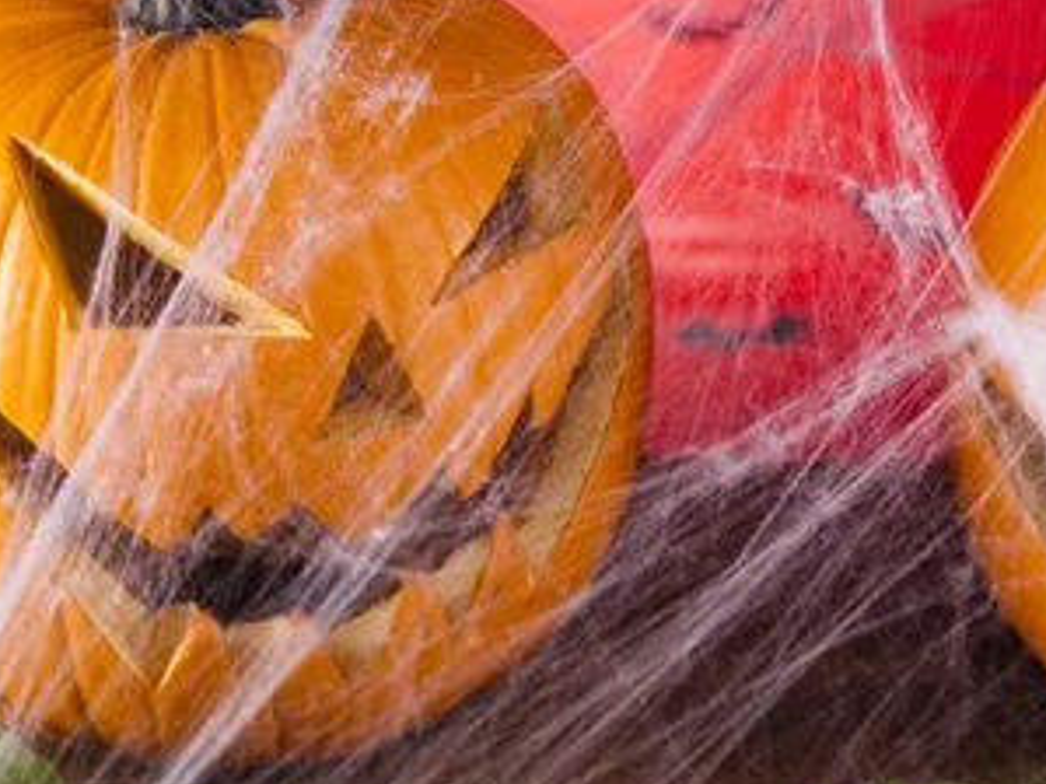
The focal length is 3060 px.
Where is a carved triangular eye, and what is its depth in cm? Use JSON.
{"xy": [127, 260], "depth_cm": 82.1}
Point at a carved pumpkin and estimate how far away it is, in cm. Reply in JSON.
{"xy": [215, 316], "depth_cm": 80.7}
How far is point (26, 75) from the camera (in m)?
0.839
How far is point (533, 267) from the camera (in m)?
0.837
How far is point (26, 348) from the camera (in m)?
0.811
